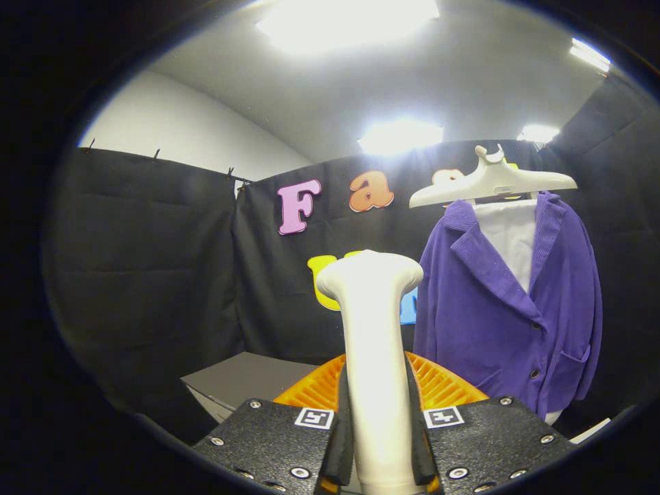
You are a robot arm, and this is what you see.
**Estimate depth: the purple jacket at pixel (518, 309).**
25.3 centimetres

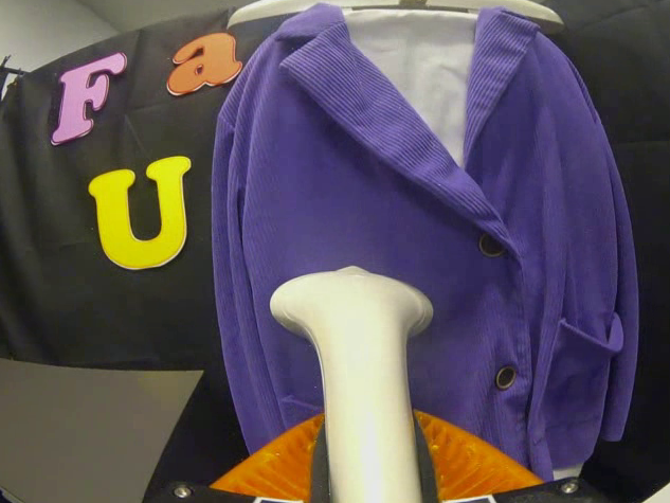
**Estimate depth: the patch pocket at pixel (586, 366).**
22.9 centimetres

